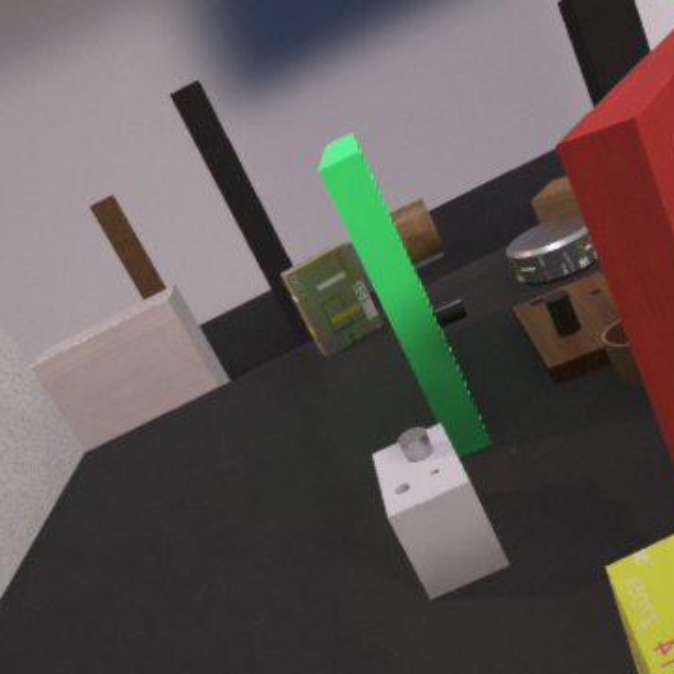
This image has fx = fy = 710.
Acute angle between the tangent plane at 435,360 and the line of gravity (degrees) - 0 deg
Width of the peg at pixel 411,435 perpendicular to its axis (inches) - 0.6 inches
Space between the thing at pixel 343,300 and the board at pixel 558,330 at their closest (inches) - 7.4 inches
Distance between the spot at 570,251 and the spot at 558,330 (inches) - 5.9 inches
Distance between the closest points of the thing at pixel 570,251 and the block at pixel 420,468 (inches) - 11.7 inches
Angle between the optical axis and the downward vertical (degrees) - 73 deg
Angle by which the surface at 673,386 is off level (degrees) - 90 deg
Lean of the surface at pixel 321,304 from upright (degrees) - 0 deg
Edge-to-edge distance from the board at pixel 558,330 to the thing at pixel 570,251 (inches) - 1.9 inches
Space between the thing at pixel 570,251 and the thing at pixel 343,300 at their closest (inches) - 5.8 inches
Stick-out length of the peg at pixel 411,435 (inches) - 0.4 inches
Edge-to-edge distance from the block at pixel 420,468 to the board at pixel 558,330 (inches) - 4.5 inches
